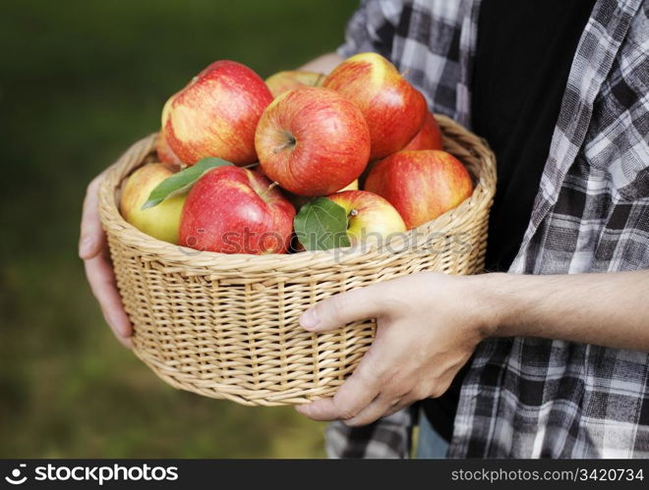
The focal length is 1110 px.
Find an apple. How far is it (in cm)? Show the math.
Pixel: (236, 214)
Endpoints: (184, 208), (292, 220)
Size in pixels = √((292 − 184)² + (220 − 208)²) = 109 px
True size ≈ 8.1 cm
Depth = focal length × true size ÷ size in pixels = 1110 × 8.1 ÷ 109 = 82.5 cm
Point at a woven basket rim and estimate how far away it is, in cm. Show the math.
Pixel: (297, 258)
Endpoints: (105, 226), (492, 193)
Size in pixels = √((492 − 105)² + (226 − 193)²) = 388 px
True size ≈ 28.9 cm
Depth = focal length × true size ÷ size in pixels = 1110 × 28.9 ÷ 388 = 82.7 cm
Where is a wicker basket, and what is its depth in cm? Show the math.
Pixel: (270, 293)
Endpoints: (135, 328), (486, 237)
Size in pixels = √((486 − 135)² + (328 − 237)²) = 363 px
True size ≈ 26.9 cm
Depth = focal length × true size ÷ size in pixels = 1110 × 26.9 ÷ 363 = 82.3 cm
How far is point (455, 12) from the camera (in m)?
1.010
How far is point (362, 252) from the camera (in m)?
0.786
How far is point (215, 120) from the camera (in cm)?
88.0
